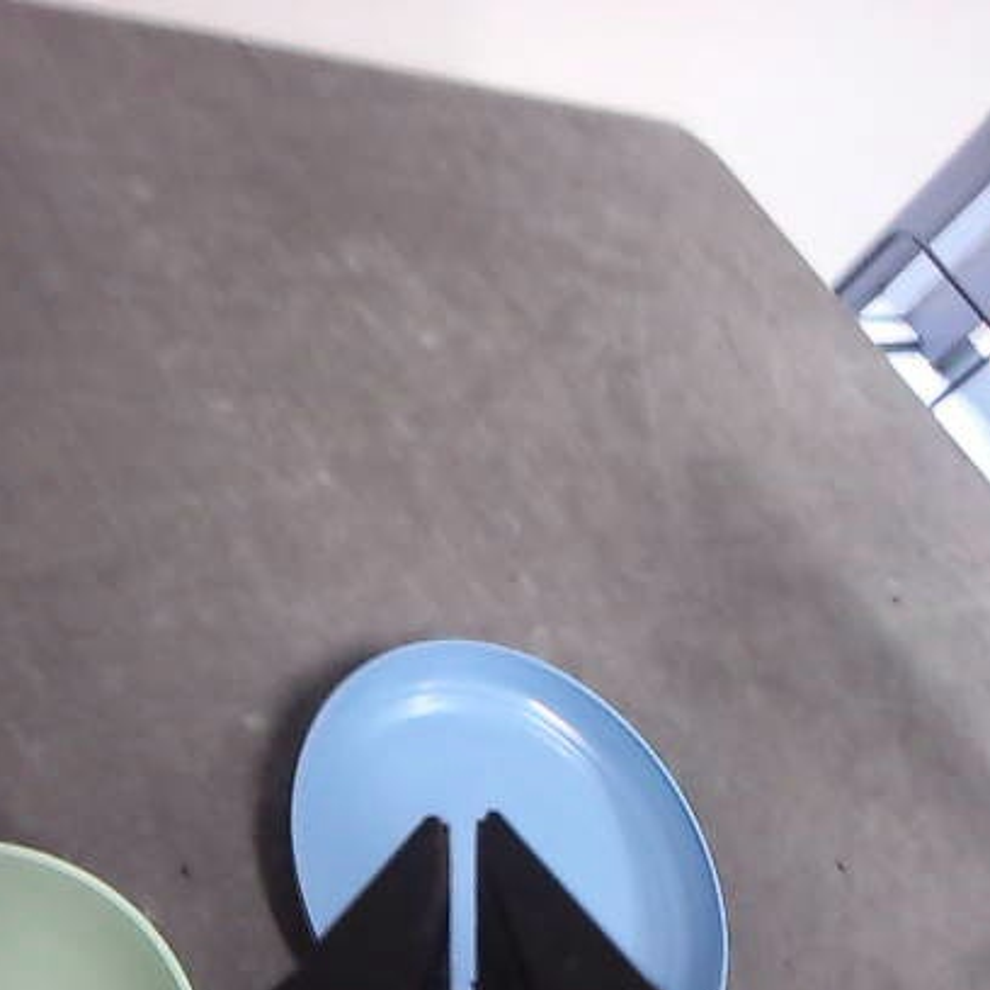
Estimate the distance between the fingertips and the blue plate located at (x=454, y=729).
35.8 cm
